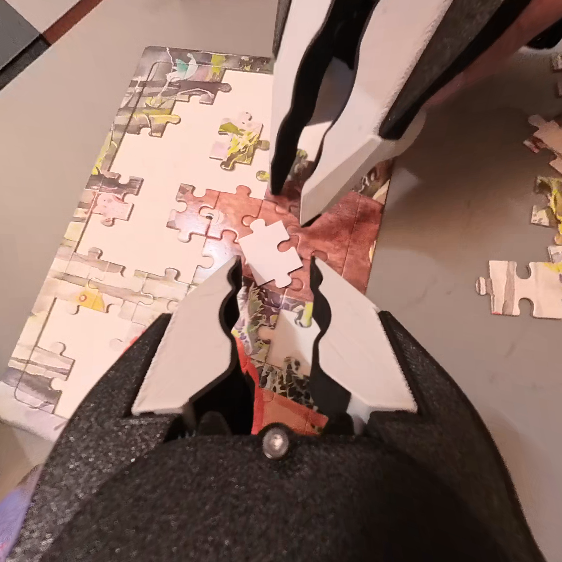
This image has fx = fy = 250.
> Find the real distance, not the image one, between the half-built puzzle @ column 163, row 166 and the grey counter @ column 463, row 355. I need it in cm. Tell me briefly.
Roughly 23.4 cm in a straight line.
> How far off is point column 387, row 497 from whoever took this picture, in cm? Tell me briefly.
4.4 cm from the camera.
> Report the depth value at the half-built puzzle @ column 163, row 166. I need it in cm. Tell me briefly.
Estimated at 18.6 cm.
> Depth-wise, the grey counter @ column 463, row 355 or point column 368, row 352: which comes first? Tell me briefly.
point column 368, row 352
